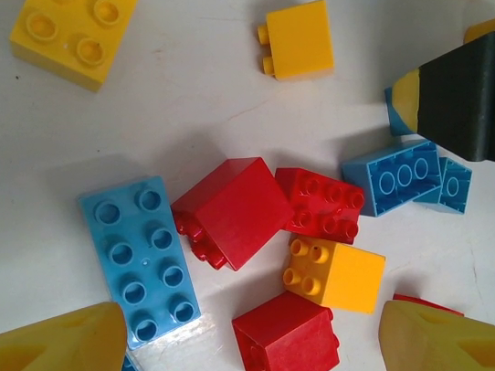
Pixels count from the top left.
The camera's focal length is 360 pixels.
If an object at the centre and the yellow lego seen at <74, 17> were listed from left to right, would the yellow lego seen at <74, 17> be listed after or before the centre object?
Before.
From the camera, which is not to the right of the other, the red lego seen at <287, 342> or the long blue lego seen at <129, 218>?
The long blue lego.
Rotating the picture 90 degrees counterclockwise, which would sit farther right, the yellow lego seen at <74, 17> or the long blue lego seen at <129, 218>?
The long blue lego.
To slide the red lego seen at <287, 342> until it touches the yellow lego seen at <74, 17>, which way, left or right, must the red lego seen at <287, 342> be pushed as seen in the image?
Left.
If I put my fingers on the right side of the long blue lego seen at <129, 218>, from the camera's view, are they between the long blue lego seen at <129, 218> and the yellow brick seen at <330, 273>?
Yes.
